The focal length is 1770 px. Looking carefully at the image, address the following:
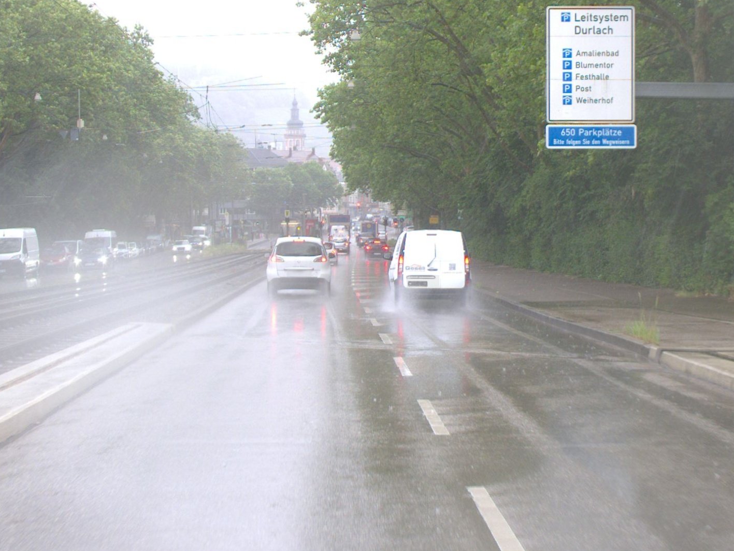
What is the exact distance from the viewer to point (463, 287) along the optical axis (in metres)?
39.6

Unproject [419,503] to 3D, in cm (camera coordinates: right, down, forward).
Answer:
(30, 131, 1028)

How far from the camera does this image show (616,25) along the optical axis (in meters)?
38.3

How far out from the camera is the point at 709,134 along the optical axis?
41269mm

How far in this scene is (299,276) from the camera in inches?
1906

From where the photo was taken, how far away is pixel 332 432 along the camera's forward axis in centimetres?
1407

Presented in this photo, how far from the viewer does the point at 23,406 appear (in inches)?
560

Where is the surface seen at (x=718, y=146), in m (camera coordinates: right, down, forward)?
(8.11, -2.96, 41.01)

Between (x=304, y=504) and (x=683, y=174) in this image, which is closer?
(x=304, y=504)

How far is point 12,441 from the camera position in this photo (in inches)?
513

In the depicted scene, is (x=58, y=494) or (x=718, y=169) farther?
(x=718, y=169)

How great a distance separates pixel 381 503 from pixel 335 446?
9.18ft

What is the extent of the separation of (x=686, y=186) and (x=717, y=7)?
15.5ft

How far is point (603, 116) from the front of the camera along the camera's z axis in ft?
126

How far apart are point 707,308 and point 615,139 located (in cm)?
412

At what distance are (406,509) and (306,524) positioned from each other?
0.73 metres

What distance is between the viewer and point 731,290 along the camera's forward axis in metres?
38.9

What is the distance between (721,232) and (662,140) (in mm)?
2597

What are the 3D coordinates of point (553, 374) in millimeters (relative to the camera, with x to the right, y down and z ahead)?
(4072, 2143, 38756)

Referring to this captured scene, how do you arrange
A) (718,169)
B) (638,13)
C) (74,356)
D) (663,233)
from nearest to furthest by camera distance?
(74,356) → (638,13) → (718,169) → (663,233)

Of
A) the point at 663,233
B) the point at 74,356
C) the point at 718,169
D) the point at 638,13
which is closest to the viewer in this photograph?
the point at 74,356

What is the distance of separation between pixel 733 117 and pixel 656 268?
8.39 metres

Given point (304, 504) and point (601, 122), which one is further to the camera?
point (601, 122)
